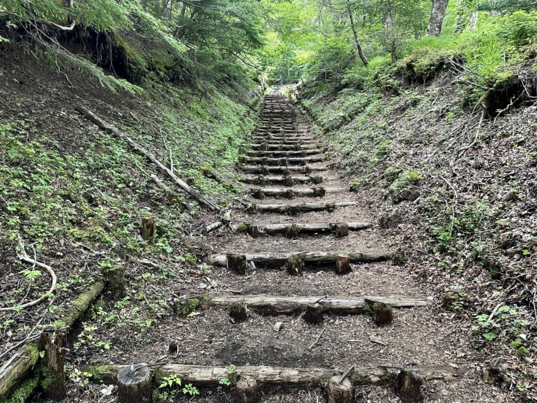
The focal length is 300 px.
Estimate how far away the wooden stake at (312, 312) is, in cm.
329.5
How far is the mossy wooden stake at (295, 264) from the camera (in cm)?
421.9
